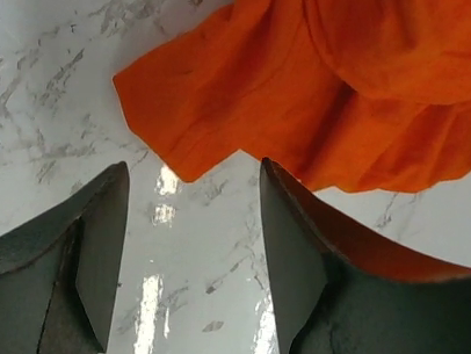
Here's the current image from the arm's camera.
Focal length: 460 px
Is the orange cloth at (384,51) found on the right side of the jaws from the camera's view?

yes

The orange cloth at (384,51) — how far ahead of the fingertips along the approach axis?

3.9cm

